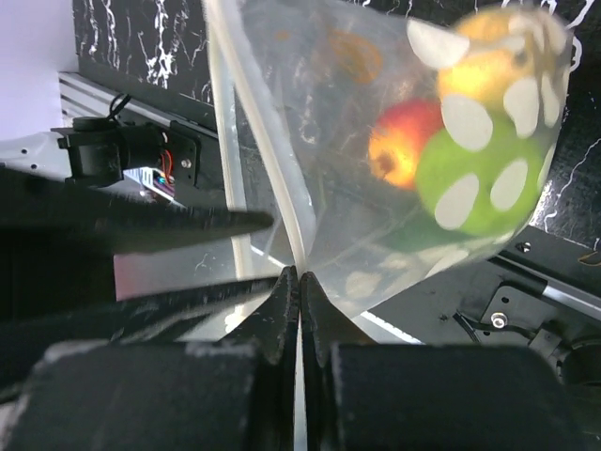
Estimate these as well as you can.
the surface at (85, 349) depth (from camera) ... 3.4 centimeters
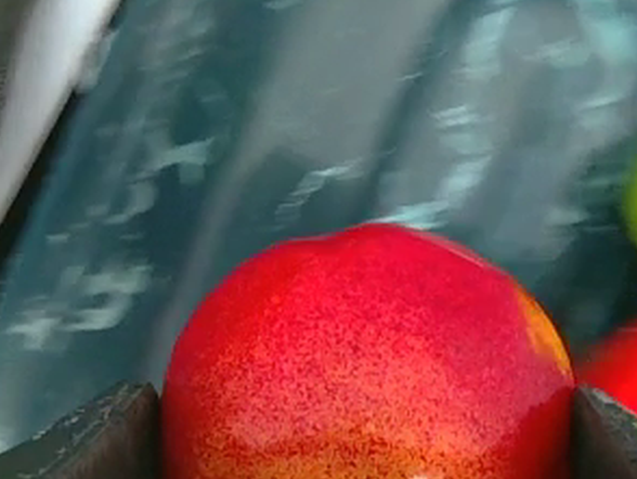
the surface at (68, 165) depth (from camera) ... 28.1 centimeters
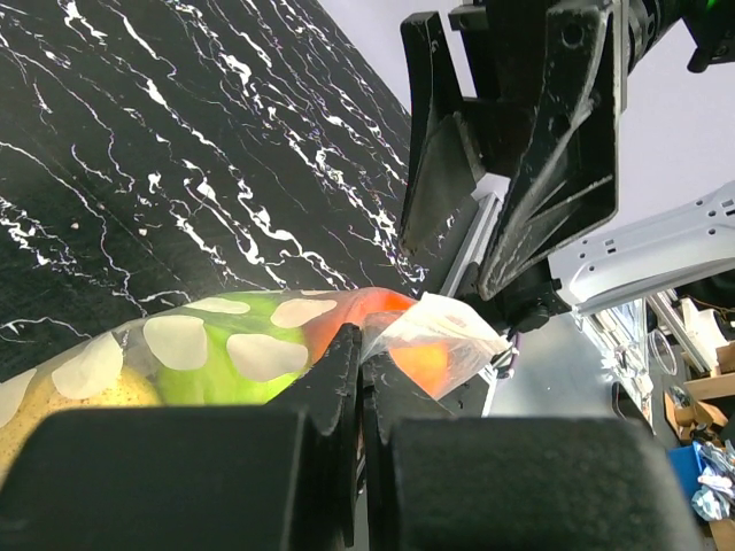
the surface at (1, 249) depth (from camera) ... 30.5 centimeters
